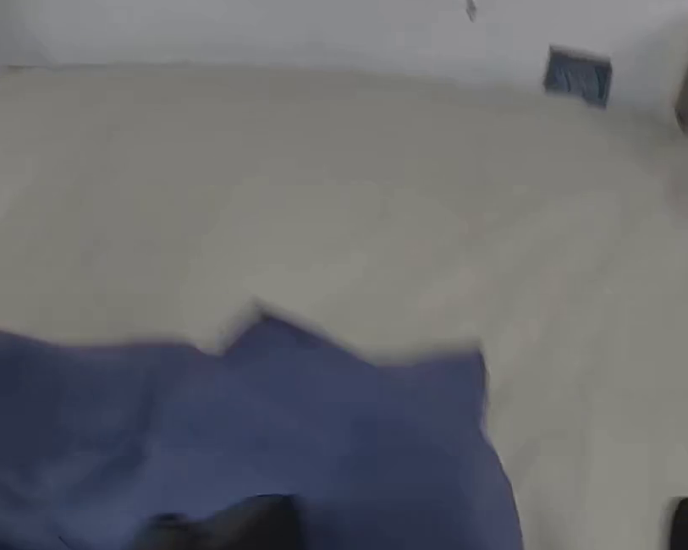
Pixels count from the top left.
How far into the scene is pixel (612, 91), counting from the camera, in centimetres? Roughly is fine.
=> That's 109 centimetres.
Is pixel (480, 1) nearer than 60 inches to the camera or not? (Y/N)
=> Y
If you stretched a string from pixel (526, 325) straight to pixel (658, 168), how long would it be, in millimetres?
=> It comes to 486 millimetres.
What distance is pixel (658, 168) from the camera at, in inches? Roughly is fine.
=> It's 24 inches away.
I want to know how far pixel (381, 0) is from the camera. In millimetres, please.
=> About 1078 millimetres.
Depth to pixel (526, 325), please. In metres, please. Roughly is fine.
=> Somewhere near 0.33 metres.
